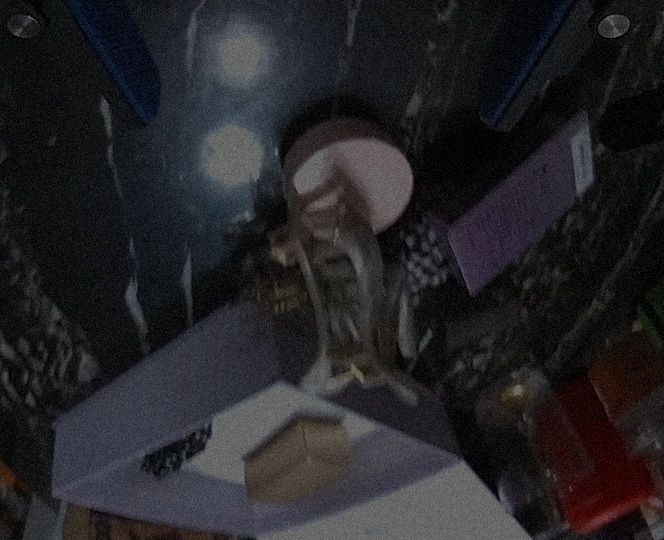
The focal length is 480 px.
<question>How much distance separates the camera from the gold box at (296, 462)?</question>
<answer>13.0 inches</answer>
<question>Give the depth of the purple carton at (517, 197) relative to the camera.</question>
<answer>7.5 inches</answer>
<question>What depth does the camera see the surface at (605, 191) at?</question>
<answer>9.6 inches</answer>
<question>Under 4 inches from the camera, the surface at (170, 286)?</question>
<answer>no</answer>
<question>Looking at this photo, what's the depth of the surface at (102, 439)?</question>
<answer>10.1 inches</answer>
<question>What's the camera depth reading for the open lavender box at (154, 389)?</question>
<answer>9.7 inches</answer>
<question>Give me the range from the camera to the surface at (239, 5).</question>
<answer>5.5 inches</answer>
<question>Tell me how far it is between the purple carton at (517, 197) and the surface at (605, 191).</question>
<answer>3.9 inches</answer>
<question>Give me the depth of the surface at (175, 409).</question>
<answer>9.0 inches</answer>
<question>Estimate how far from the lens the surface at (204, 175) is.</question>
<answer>7.3 inches</answer>
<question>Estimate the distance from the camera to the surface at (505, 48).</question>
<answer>3.8 inches</answer>
